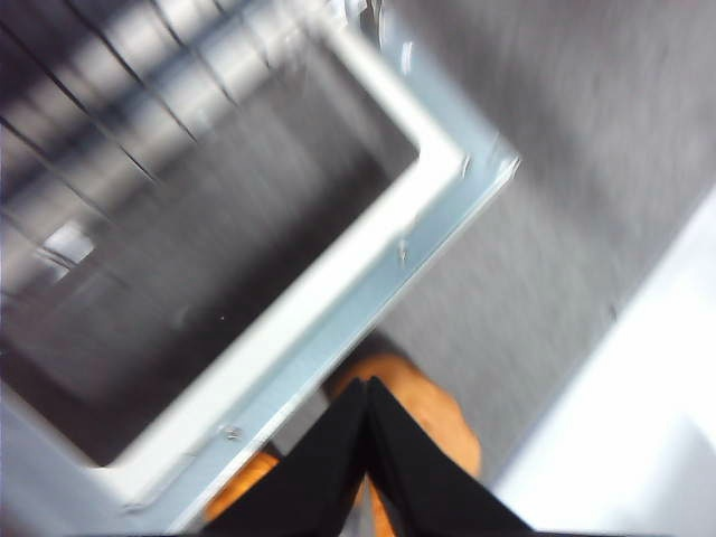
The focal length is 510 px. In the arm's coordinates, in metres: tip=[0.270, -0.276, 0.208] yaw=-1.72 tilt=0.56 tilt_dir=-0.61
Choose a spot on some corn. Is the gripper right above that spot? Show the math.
Corn: pixel (431, 404)
Going straight down, the gripper lands at: (296, 364)
Error right in the image ≈ 0.075 m
Error up in the image ≈ -0.024 m
Image right, in the arm's axes = (cos(yaw), sin(yaw)) = (cos(-1.72), sin(-1.72)) = (-0.149, -0.989)
Image up, in the arm's axes = (-sin(yaw), cos(yaw)) = (0.989, -0.149)
Move = error right × image right + error up × image up = 0.075 × (-0.149, -0.989) + (-0.024) × (0.989, -0.149) = (-0.035, -0.071) m
Target = tip + move = (0.270, -0.276) + (-0.035, -0.071) = (0.235, -0.347) m
Length of the move = √((-0.035)² + (-0.071)²) = 0.079 m
Lined up (within 0.02 m)? 0.079 ≥ 0.02, so no
